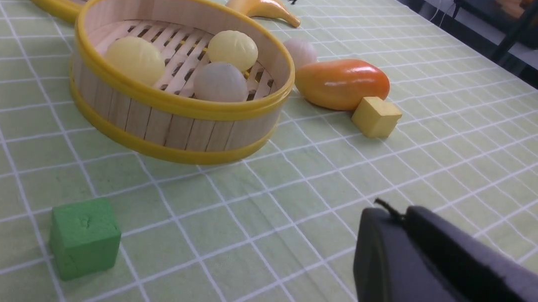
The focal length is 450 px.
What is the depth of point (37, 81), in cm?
42.5
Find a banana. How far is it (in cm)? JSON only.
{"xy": [255, 3], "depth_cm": 67.2}
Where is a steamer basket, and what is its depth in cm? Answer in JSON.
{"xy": [181, 129], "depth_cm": 37.6}
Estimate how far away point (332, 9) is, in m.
0.835
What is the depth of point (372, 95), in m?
0.533
